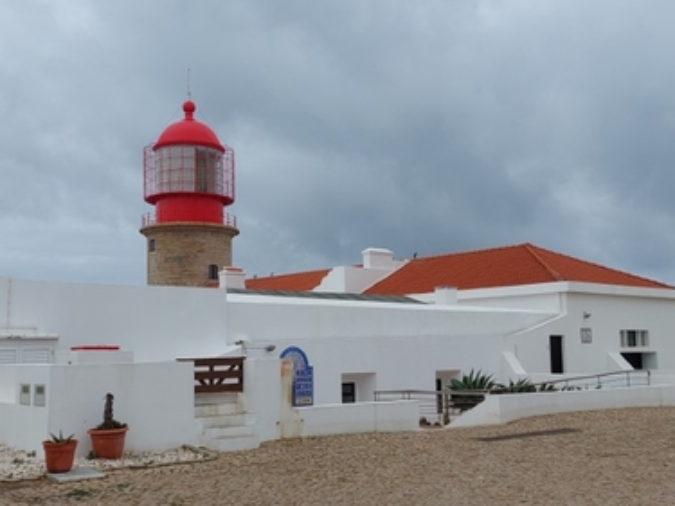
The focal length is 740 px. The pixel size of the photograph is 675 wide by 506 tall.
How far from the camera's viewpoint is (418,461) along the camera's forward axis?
10.7 metres

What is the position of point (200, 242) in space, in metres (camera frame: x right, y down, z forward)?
(-4.78, -0.36, 25.61)

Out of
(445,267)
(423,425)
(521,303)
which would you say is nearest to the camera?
(423,425)

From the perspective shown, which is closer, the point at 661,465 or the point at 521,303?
the point at 661,465

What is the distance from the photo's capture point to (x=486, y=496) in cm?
819

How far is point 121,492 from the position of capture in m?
8.42

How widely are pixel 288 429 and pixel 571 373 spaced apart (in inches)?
523

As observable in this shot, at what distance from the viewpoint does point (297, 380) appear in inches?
702

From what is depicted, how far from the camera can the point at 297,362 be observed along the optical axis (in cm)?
1787

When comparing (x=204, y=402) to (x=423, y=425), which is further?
(x=423, y=425)

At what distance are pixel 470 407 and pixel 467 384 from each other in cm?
81

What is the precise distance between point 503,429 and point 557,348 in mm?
9351

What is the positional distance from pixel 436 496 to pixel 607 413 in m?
10.6

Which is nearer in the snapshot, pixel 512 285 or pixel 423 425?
pixel 423 425

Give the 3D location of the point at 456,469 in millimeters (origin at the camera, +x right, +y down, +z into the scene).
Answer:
(1624, 2967, 10059)

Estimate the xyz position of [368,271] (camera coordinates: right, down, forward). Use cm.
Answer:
(134, 83, 3272)

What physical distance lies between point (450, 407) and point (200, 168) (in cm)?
1243

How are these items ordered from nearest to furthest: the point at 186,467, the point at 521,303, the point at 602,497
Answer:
the point at 602,497
the point at 186,467
the point at 521,303

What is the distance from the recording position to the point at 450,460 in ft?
35.7

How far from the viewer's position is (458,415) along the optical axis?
1802 cm

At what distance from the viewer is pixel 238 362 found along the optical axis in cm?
1288

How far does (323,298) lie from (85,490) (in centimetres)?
1432

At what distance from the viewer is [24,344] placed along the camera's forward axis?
13923 mm
